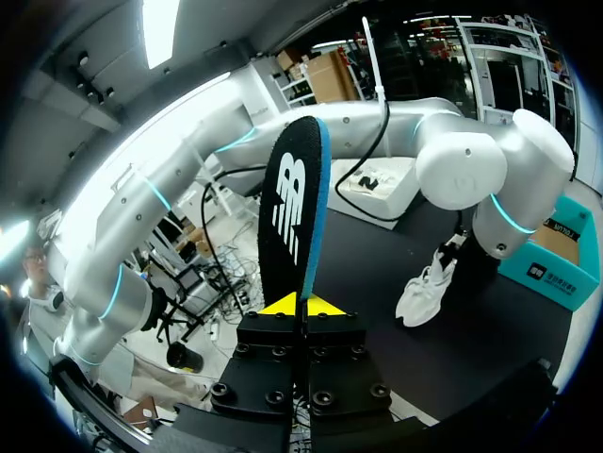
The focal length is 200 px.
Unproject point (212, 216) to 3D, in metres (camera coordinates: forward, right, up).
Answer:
(3.727, -1.817, 0.119)

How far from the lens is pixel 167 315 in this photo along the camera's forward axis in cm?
176.6

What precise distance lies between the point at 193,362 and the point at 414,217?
76.94 inches

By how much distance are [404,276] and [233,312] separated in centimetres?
165.5

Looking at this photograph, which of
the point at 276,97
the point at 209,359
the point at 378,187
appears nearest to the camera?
the point at 378,187

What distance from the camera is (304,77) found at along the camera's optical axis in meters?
3.57

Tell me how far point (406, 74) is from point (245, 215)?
4.56 m

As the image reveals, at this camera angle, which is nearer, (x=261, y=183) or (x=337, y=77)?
(x=261, y=183)

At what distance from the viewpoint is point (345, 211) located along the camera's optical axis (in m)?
0.83

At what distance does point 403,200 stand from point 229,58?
5209 millimetres

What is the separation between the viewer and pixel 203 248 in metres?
2.56

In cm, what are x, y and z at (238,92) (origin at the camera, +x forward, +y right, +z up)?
(397.1, -157.6, 320.6)

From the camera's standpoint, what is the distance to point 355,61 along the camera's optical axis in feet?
7.95

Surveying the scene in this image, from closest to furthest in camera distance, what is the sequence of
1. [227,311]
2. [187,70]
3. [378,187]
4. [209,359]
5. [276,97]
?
[378,187]
[209,359]
[227,311]
[187,70]
[276,97]

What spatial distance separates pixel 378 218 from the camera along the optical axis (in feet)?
2.21

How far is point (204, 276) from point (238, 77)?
468.3 cm

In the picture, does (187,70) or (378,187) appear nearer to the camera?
(378,187)

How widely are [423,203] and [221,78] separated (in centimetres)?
512.7

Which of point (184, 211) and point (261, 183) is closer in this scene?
point (261, 183)

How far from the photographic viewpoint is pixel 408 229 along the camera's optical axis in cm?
62.5

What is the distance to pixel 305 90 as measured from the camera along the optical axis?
13.460 ft

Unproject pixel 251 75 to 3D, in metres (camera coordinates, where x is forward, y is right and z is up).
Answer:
(3.954, -1.318, 3.721)

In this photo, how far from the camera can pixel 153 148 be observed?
3365mm
